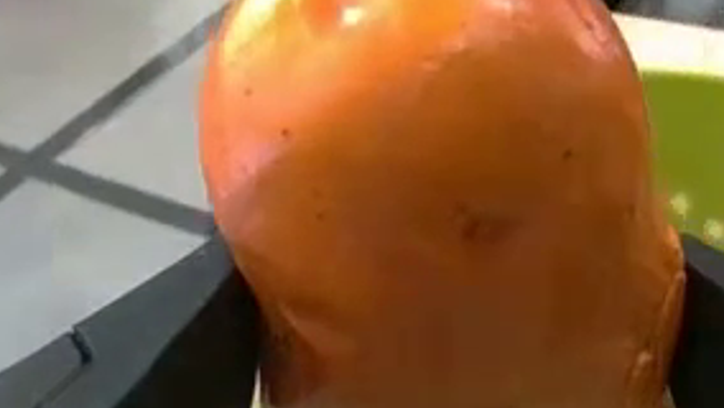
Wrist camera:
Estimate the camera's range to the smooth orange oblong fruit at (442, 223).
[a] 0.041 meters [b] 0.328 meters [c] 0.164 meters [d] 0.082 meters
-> d
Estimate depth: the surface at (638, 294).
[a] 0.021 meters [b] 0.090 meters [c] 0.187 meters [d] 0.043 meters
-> b
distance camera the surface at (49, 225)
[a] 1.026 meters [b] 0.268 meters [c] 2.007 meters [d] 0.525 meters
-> c
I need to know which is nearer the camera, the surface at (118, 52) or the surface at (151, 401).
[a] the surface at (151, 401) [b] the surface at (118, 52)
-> a
